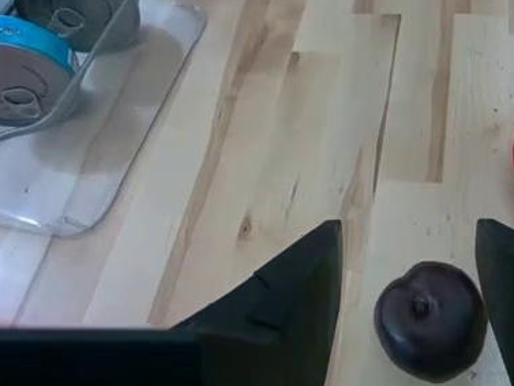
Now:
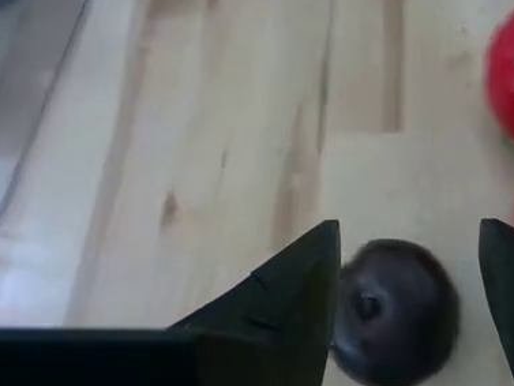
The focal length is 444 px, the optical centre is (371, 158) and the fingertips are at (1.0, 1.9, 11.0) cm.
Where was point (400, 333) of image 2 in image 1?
[442, 332]
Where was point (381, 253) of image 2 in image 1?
[429, 270]
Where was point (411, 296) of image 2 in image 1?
[452, 305]
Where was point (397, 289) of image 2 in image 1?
[442, 299]
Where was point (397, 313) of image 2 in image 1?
[441, 316]
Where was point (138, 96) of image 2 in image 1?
[225, 134]
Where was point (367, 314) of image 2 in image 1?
[420, 314]
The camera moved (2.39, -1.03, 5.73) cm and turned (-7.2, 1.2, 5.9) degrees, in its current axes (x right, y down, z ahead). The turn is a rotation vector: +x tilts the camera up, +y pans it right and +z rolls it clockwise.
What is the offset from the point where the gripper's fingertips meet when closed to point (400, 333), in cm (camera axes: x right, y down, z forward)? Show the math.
Match in image 1: (442, 332)
Lens distortion: small
Corrected for the turn = (442, 332) rotated by (7.2, -1.2, -5.9) degrees = (444, 263)
Parallax in y = 263 - 333 = -70 px
Pixels from centre = 263 - 158 = 105 px
Depth = (focal length * move down - pixels from centre * move ahead) / parallax = (444 * (-1.03) - 105 * 5.73) / (-70) = (-457.32 - 601.65) / (-70) = -1058.97 / (-70) = 15.1 cm
Right of the camera = (x - centre x) * depth / focal length = (400 - 371) * 15.1 / 444 = 1.0 cm
Down from the camera = (y - centre y) * depth / focal length = (333 - 158) * 15.1 / 444 = 6.0 cm
Offset = (right, down, depth) - fingertips = (1.0, 6.0, 15.1) - (1.0, 1.9, 11.0) = (0.0, 4.1, 4.1) cm
Would closing now pinch that exact spot? no
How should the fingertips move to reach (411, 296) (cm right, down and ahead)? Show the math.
Match in image 1: (452, 305)
Lens distortion: small
Corrected for the turn = (452, 305) rotated by (7.2, -1.2, -5.9) degrees = (451, 237)
Parallax in y = 237 - 296 = -59 px
Pixels from centre = 237 - 158 = 79 px
Depth = (focal length * move down - pixels from centre * move ahead) / parallax = (444 * (-1.03) - 79 * 5.73) / (-59) = (-457.32 - 452.67) / (-59) = -909.99 / (-59) = 15.4 cm
Right of the camera = (x - centre x) * depth / focal length = (411 - 371) * 15.4 / 444 = 1.4 cm
Down from the camera = (y - centre y) * depth / focal length = (296 - 158) * 15.4 / 444 = 4.8 cm
Offset = (right, down, depth) - fingertips = (1.4, 4.8, 15.4) - (1.0, 1.9, 11.0) = (0.4, 2.9, 4.4) cm
Would closing now pinch that exact spot? no
